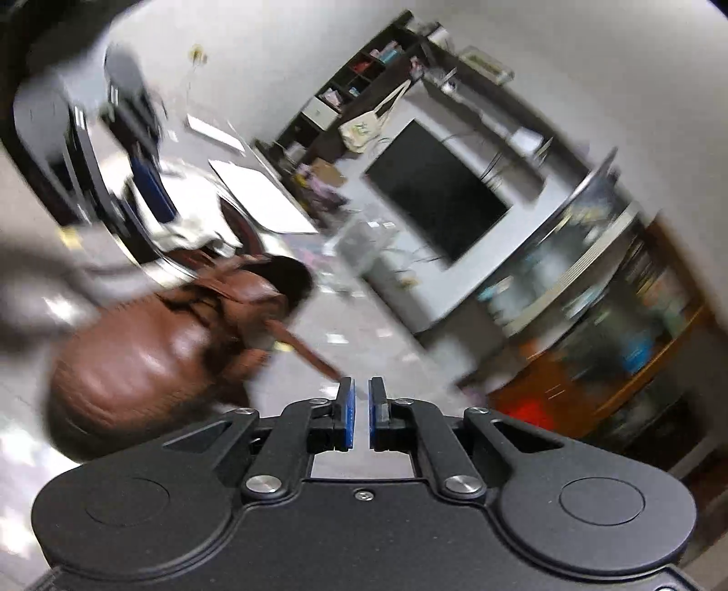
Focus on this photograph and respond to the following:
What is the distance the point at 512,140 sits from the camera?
1.919 metres

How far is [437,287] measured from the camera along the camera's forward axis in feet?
7.229

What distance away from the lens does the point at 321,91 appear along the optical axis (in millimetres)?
2277

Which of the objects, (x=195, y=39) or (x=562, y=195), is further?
(x=562, y=195)

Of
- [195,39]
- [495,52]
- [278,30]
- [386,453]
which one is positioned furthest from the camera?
[495,52]

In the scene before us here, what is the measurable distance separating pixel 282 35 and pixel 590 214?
7.389ft

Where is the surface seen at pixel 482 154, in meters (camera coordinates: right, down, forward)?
(0.802, -1.009, 2.078)

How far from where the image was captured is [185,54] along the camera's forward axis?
1.381 meters

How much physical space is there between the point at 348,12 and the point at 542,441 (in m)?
2.702

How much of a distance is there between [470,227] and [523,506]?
2229 millimetres

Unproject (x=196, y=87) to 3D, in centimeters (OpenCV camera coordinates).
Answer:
(-104.5, -133.2, 161.2)

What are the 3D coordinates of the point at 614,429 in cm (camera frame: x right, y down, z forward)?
(182.2, 93.6, 184.8)

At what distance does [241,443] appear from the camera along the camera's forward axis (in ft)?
0.233

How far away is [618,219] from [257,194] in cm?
203.3

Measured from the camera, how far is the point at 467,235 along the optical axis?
2118 mm

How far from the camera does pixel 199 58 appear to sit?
4.799 ft

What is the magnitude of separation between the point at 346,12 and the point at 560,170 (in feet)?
6.076

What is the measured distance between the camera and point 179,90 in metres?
1.545

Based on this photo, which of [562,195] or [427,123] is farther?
[427,123]

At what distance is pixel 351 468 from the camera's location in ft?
0.768

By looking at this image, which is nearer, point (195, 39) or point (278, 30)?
point (195, 39)

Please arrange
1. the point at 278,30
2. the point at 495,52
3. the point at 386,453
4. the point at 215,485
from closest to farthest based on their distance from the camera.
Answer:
the point at 215,485, the point at 386,453, the point at 278,30, the point at 495,52

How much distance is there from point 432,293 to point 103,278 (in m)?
2.106
